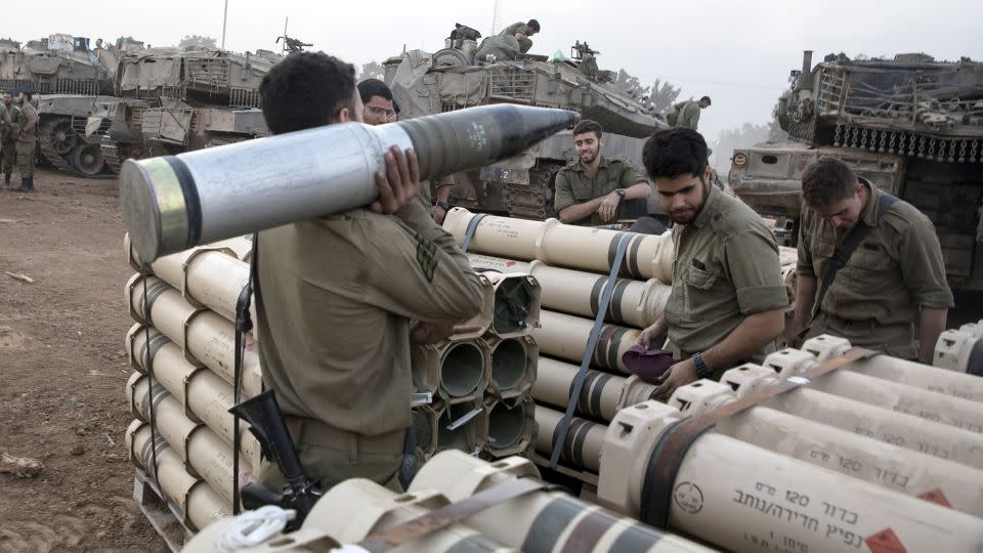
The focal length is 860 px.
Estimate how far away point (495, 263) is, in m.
5.191
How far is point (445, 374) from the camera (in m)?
3.813
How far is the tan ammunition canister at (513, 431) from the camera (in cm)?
412.5
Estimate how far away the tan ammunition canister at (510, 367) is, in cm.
407.8
